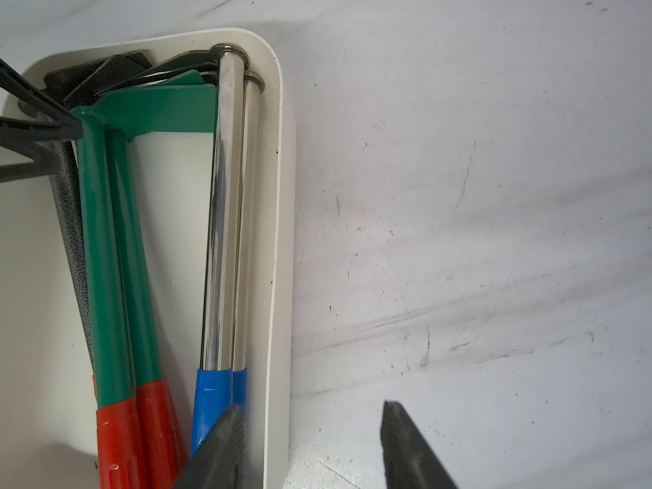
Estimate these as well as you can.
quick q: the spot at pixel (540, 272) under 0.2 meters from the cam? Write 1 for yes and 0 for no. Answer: 0
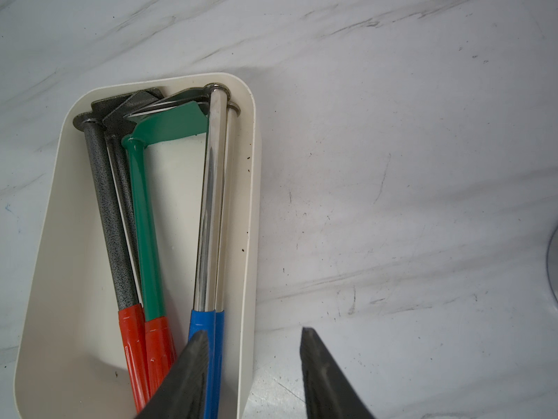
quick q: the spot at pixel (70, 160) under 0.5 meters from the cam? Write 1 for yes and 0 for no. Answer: 1
